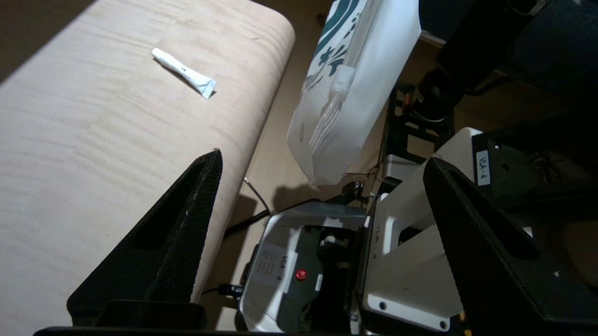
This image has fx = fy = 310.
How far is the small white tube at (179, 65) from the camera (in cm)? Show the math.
Actual size ≈ 7.5 cm
Edge pixels: (156, 47), (213, 92)
Size in the image = √((213 - 156)² + (92 - 47)²) = 73 px
Depth = focal length · actual size / size in the image = 310 · 7.5 / 73 = 31.8 cm
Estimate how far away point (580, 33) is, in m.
1.14
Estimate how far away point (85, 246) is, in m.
0.22
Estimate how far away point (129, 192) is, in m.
0.24
